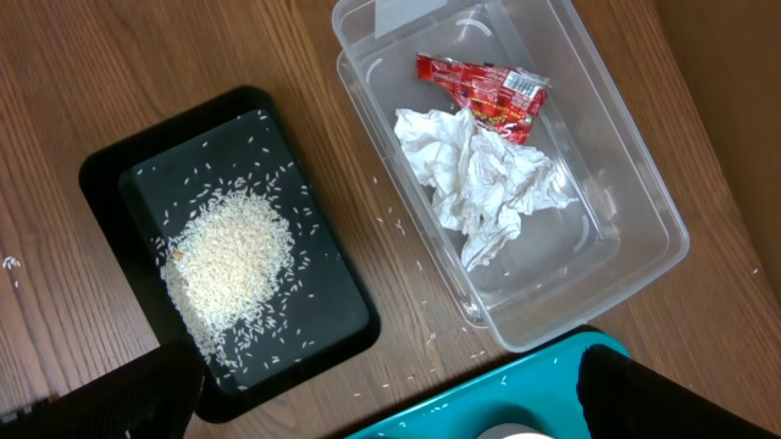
If I widen the canvas only on the side where the red shiny snack wrapper lies relative to the gripper, do I extend the right or left edge?
Right.
Sweeping your eyes across from the right edge, would the black tray at (134,174) be seen before or after the midpoint?
After.
